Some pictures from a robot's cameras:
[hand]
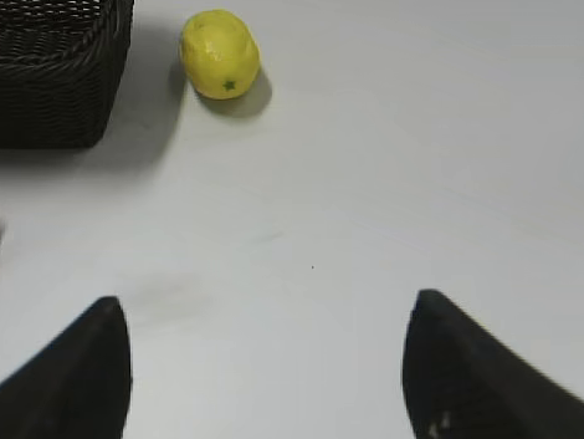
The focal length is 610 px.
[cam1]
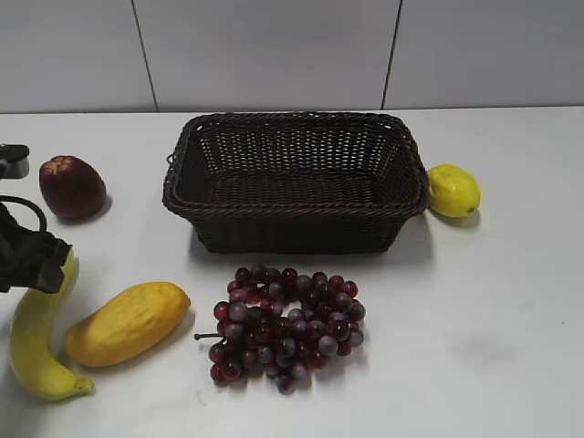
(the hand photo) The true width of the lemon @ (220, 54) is 62 mm.
